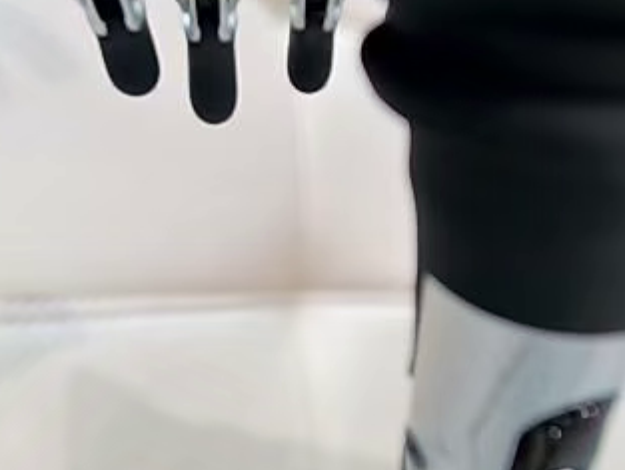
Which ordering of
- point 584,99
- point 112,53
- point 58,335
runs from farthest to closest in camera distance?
point 58,335 → point 112,53 → point 584,99

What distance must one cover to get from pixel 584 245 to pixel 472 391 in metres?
0.028

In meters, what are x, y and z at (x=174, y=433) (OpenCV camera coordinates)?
(-0.069, 0.098, 0.304)

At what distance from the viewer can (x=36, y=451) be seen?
25.4 centimetres

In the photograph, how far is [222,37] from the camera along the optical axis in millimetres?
161

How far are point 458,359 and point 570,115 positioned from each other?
0.119 ft

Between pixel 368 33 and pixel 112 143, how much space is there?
0.830 feet

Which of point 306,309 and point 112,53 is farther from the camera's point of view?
point 306,309

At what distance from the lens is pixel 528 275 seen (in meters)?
0.066

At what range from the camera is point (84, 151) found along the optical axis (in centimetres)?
29.0

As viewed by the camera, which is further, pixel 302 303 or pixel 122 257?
pixel 302 303

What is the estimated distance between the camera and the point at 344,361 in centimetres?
40.5

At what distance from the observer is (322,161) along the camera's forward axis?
41.3 centimetres

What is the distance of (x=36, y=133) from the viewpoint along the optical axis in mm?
274

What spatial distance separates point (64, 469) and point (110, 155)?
0.146 m

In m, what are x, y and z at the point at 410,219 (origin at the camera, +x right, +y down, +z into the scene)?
(0.075, -0.013, 0.473)

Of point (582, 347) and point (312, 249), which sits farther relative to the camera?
point (312, 249)

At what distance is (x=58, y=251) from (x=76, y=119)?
6.6cm

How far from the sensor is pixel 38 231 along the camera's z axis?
0.269 metres

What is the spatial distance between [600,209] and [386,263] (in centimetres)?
38.9

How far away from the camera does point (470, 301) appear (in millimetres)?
72

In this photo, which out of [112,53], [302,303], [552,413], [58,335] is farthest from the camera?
[302,303]

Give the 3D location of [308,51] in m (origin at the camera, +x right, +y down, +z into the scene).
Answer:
(-0.001, -0.049, 0.161)
